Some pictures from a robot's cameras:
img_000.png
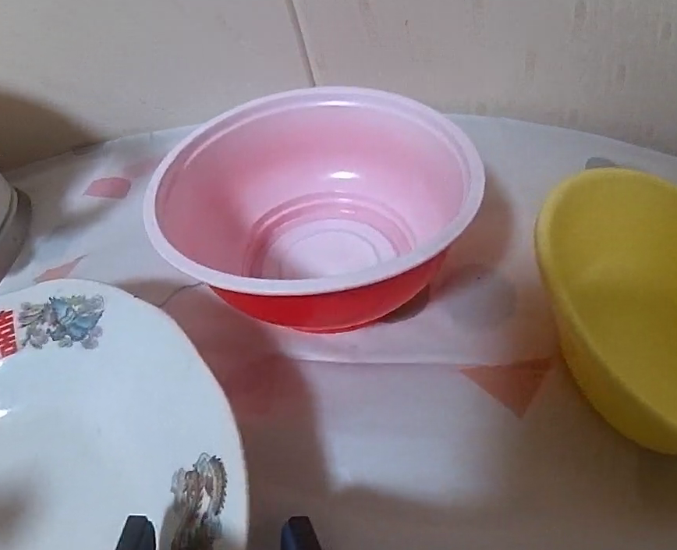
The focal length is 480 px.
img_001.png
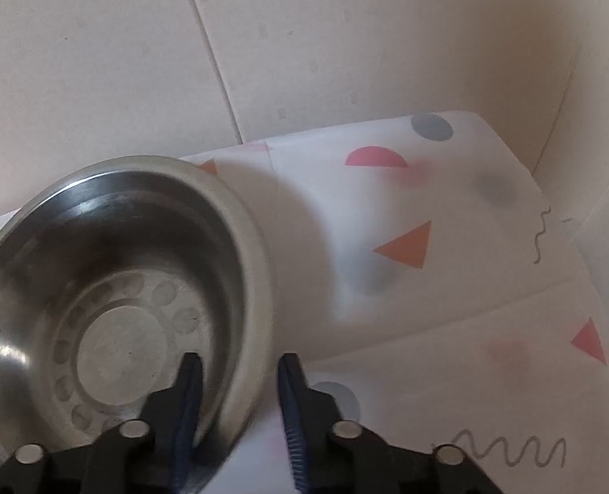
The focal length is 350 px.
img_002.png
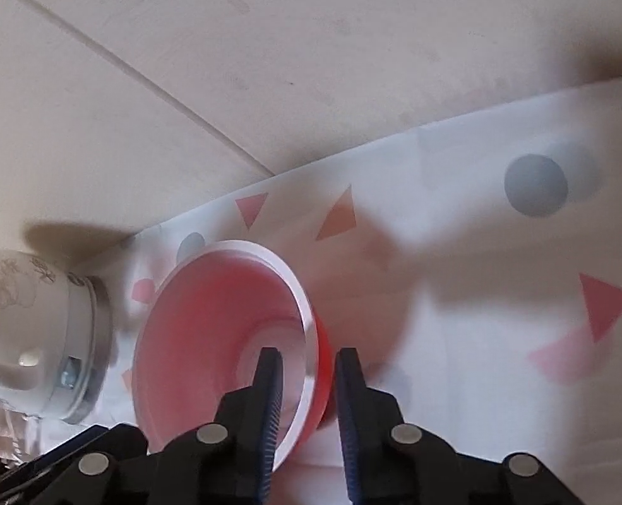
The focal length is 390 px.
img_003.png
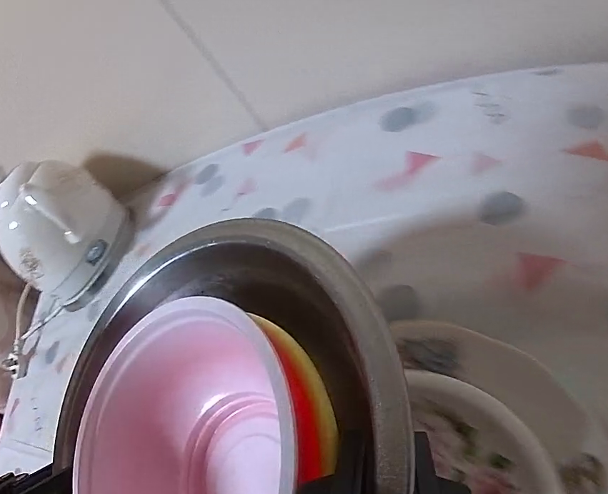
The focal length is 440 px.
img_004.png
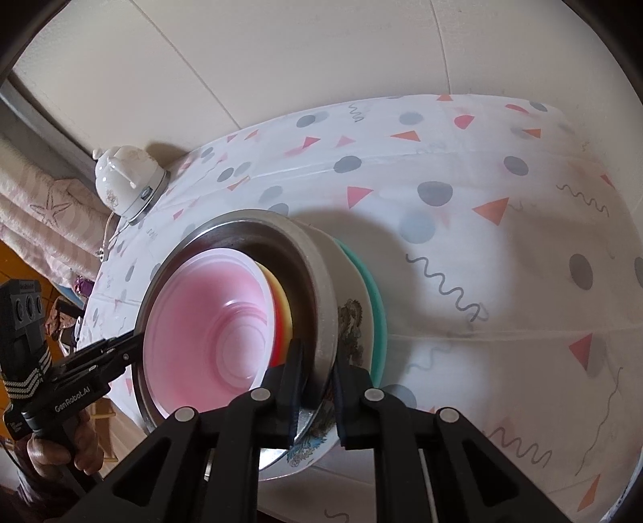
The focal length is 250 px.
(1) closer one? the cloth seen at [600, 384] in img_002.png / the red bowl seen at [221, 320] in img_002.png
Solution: The cloth sits closer.
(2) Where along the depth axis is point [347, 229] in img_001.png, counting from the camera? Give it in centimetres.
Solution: It's about 20.5 centimetres away.
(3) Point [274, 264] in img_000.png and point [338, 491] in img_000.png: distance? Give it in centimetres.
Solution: approx 10.0 centimetres
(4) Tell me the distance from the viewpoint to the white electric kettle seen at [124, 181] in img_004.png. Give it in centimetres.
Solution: That's 35.4 centimetres.
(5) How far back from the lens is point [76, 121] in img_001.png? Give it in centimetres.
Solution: 22.0 centimetres or so.
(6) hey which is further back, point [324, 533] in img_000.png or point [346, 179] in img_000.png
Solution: Point [346, 179] in img_000.png is deeper.
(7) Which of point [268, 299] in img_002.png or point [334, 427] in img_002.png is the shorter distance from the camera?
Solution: Pretty sure it's point [334, 427] in img_002.png.
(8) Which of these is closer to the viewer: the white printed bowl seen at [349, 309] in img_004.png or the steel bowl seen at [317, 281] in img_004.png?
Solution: Looks like the steel bowl.
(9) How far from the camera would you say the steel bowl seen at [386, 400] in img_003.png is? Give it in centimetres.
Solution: Somewhere near 9.6 centimetres.
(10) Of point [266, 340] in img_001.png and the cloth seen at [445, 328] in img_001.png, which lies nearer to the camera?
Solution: Looks like point [266, 340] in img_001.png.
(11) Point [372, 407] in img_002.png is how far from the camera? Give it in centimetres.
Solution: 9.0 centimetres or so.
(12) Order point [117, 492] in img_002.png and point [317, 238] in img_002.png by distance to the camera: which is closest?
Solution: Point [117, 492] in img_002.png, it seems.
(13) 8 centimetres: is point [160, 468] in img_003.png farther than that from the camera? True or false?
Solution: true
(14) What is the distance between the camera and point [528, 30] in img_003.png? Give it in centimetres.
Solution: About 32.9 centimetres from the camera.
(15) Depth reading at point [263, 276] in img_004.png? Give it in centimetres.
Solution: Roughly 12.6 centimetres.
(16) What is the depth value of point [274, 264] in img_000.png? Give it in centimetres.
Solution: Estimated at 20.2 centimetres.
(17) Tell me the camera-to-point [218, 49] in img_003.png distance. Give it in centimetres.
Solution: Maybe 41.2 centimetres.
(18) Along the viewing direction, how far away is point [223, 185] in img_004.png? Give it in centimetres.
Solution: 32.4 centimetres.
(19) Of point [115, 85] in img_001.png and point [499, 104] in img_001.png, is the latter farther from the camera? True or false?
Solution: true
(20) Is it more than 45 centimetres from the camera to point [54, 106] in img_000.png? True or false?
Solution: false
